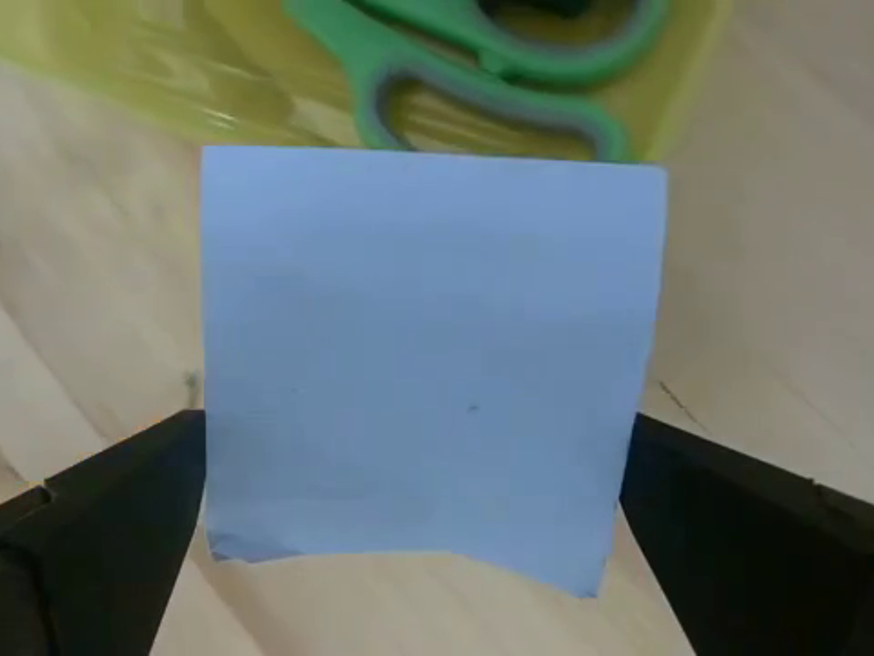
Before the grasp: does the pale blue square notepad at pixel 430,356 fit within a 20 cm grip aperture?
yes
